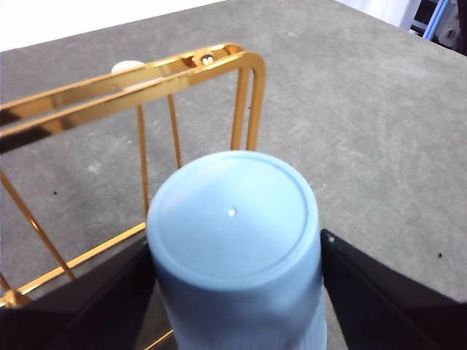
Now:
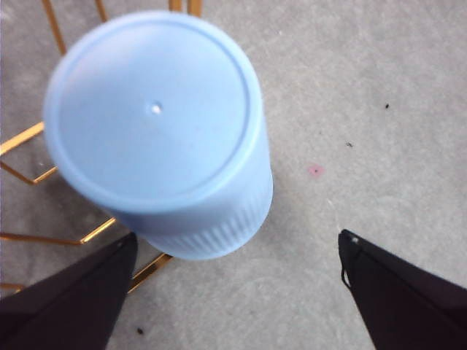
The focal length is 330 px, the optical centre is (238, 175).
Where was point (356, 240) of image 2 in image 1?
on the gripper
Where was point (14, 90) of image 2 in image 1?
[89, 228]
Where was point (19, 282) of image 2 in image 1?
out of view
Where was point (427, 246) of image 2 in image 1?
out of view
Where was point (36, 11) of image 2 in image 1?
[119, 166]
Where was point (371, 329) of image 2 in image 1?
on the gripper
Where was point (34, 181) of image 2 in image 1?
hidden
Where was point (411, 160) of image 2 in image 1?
out of view
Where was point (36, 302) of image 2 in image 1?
on the gripper
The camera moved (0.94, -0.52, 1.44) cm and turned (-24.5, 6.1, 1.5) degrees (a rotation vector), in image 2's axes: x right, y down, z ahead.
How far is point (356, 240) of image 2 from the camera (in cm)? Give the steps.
Same point in image 1: it moves with the camera, so can't triangulate
Depth by eye ≈ 11.9 cm
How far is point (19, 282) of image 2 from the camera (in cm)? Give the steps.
Same point in image 1: out of view, so can't triangulate
Depth by eye ≈ 20.1 cm
